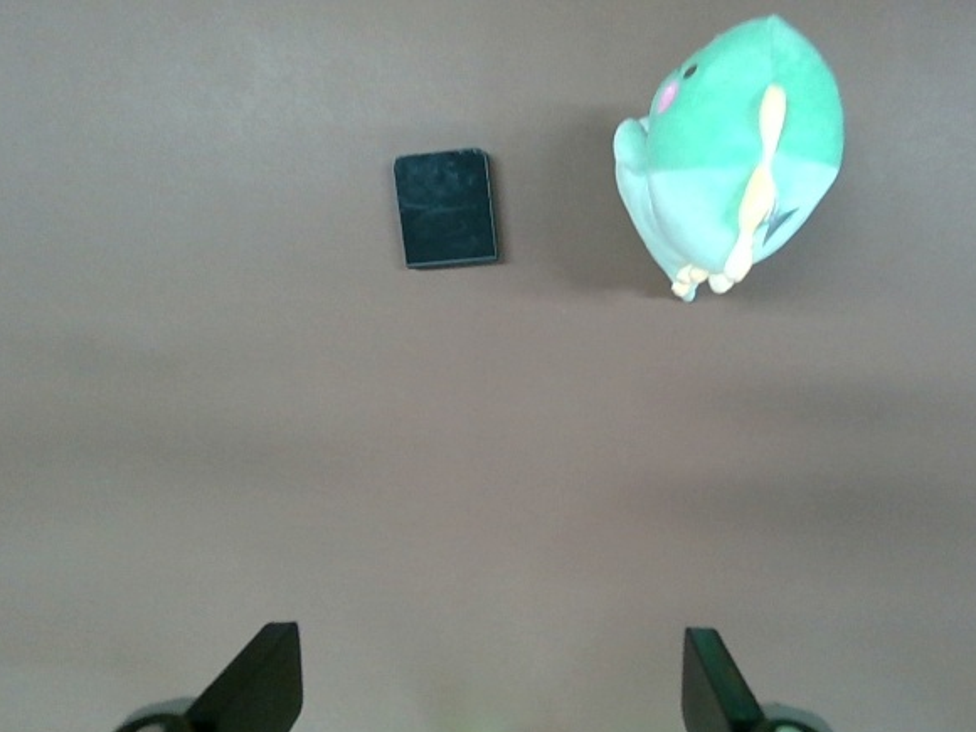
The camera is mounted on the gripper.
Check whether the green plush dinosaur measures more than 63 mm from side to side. Yes.
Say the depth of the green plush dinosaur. 319 mm.
